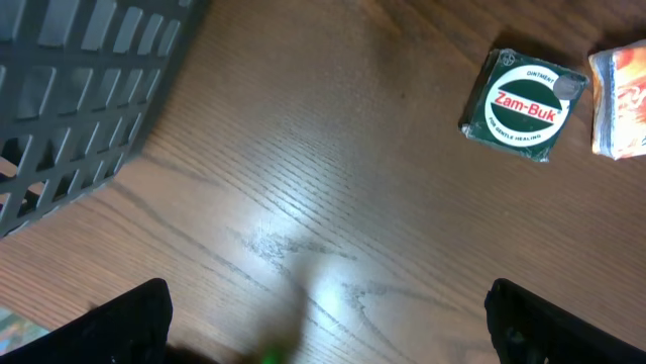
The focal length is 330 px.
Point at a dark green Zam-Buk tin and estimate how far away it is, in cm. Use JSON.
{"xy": [528, 91], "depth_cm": 22.6}
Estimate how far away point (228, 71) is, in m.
0.276
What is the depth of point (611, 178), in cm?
25.6
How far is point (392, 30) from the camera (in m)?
0.250
